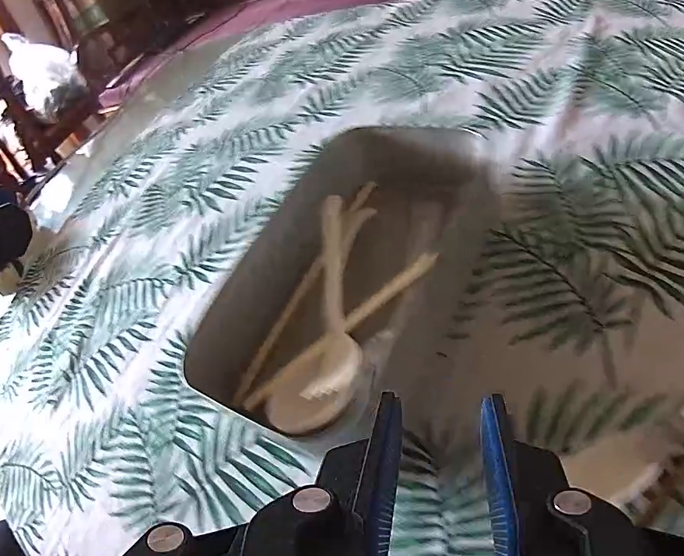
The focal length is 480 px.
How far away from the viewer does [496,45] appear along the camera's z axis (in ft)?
1.46

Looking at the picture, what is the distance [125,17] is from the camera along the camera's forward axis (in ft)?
5.03

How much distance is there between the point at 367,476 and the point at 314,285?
9.58 inches

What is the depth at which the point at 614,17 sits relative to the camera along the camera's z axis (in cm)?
41.1

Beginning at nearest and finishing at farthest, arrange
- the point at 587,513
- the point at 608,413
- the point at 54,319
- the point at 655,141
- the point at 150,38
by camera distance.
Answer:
the point at 587,513 < the point at 608,413 < the point at 655,141 < the point at 54,319 < the point at 150,38

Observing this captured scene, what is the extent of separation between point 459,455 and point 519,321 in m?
0.08

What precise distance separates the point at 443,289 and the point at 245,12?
4.894 feet

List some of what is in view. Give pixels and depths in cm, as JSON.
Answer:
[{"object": "metal tray", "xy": [382, 156], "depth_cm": 33.9}]

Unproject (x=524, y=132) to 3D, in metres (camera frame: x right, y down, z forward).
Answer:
(0.138, -0.114, 0.340)

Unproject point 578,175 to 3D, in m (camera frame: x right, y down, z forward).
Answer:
(0.158, -0.072, 0.293)

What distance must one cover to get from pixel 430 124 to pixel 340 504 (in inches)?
14.40

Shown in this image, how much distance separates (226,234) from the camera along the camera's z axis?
1.346 feet

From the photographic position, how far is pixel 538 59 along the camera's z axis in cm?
40.3

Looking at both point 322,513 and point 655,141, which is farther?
point 655,141

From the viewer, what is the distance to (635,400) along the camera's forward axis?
0.20 m

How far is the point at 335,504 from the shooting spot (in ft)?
0.25

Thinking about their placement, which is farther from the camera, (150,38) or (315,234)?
(150,38)

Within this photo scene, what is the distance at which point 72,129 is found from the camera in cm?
160.7
